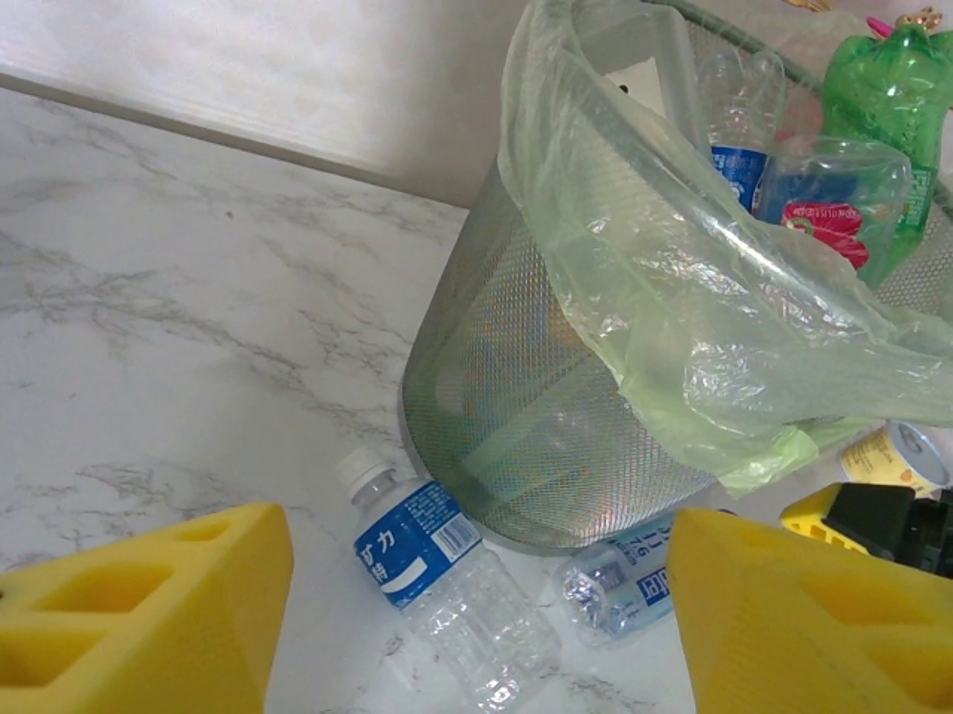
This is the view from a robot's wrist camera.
Question: Exercise: find the lateral displacement from the fingertips to the blue-capped bottle.
[A] right 0.085 m [B] left 0.085 m
Answer: [A] right 0.085 m

Question: What's the along-axis gap between the gripper tips and the blue-capped bottle?
[A] 0.307 m [B] 0.946 m [C] 0.539 m [D] 0.175 m
Answer: [D] 0.175 m

